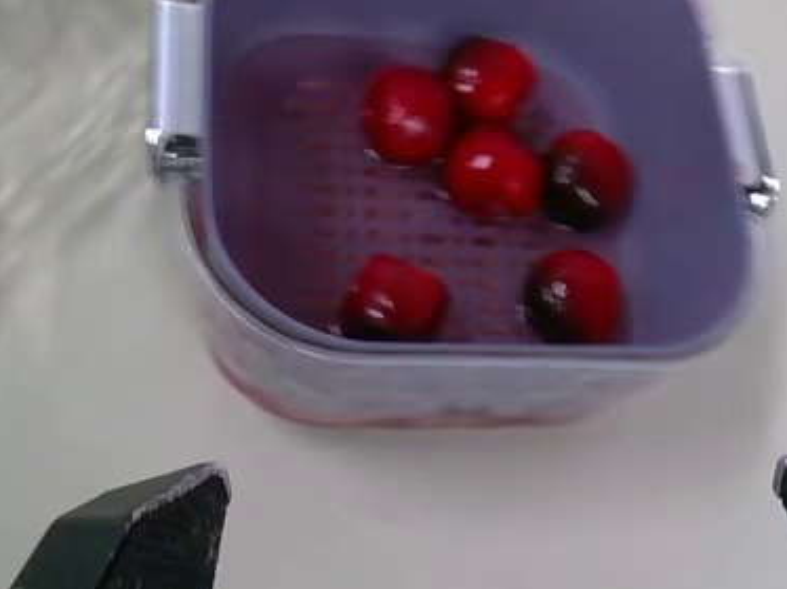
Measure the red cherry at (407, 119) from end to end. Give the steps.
True size ≈ 2.9 cm
Opposite edges: (407, 66), (407, 163)
Size in the image = 163 − 66 = 97 px
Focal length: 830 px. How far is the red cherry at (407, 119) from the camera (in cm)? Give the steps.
Distance = focal length × true size / size in the image = 830 × 2.9 / 97 = 24.8 cm
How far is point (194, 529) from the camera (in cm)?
8.9
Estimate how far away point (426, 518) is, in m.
0.25
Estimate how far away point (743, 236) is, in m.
0.23
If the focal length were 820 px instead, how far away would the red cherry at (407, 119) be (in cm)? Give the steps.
Distance = focal length × true size / size in the image = 820 × 2.9 / 97 = 24.5 cm
